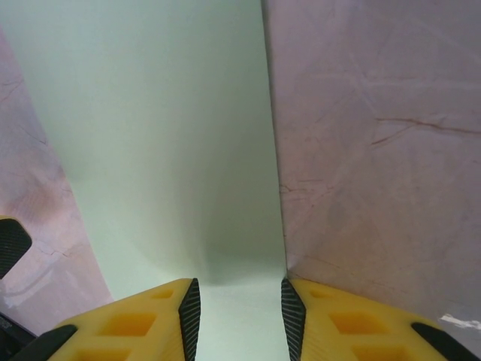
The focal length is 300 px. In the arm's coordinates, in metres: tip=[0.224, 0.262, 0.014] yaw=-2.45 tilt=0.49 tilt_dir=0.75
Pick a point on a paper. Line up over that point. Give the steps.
Paper: pixel (165, 150)
Spot straight below the gripper: (250, 279)
Offset right in the image ≈ -0.029 m
Offset up in the image ≈ 0.041 m
Image right, in the arm's axes = (cos(yaw), sin(yaw)) = (cos(-2.45), sin(-2.45)) = (-0.770, -0.638)
Image up, in the arm's axes = (-sin(yaw), cos(yaw)) = (0.638, -0.770)
Move = offset right × image right + offset up × image up = -0.029 × (-0.770, -0.638) + 0.041 × (0.638, -0.770) = (0.048, -0.013) m
Target = tip + move = (0.224, 0.262) + (0.048, -0.013) = (0.272, 0.249) m
Distance to move = √(0.048² + (-0.013)²) = 0.050 m
Lined up before moving (within 0.02 m)? 0.050 ≥ 0.02, so no
